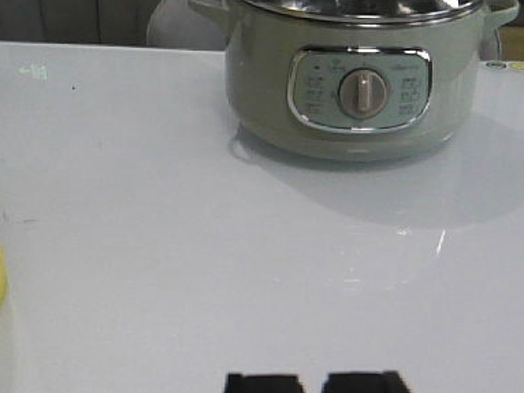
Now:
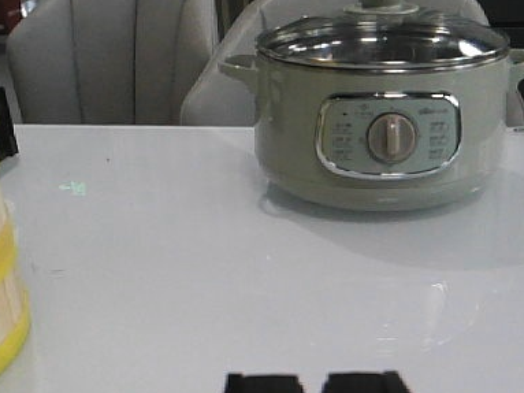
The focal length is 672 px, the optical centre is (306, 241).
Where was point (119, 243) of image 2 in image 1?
[90, 188]
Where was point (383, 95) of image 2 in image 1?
[356, 50]
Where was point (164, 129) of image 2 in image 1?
[131, 50]
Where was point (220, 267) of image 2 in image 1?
[192, 220]
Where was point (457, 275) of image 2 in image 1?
[420, 234]
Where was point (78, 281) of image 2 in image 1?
[51, 232]
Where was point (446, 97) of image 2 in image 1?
[419, 53]
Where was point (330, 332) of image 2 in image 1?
[297, 294]
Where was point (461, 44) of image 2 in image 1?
out of view
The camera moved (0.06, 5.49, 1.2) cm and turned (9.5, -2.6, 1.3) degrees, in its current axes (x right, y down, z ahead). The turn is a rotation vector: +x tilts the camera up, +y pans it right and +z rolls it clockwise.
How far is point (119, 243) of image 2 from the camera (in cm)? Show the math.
Same point in image 1: (90, 188)
Lens distortion: small
With the camera's turn undone = (90, 188) rotated by (-9.5, 2.6, -1.3) degrees = (123, 304)
Disparity in y = 304 − 243 = 61 px
Pixels from centre = 304 − 241 = 63 px
Depth = (focal length × move down − pixels from centre × move ahead) / disparity = (672 × 5.49 − 63 × 1.2) / 61 = (3689.28 − 75.6) / 61 = 3613.68 / 61 = 59.2 cm
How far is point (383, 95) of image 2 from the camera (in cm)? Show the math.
Same point in image 1: (356, 50)
Lens distortion: small
With the camera's turn undone = (356, 50) rotated by (-9.5, 2.6, -1.3) degrees = (382, 164)
Disparity in y = 164 − 95 = 69 px
Pixels from centre = 164 − 241 = -77 px
Depth = (focal length × move down − pixels from centre × move ahead) / disparity = (672 × 5.49 − (-77) × 1.2) / 69 = (3689.28 − (-92.4)) / 69 = 3781.68 / 69 = 54.8 cm
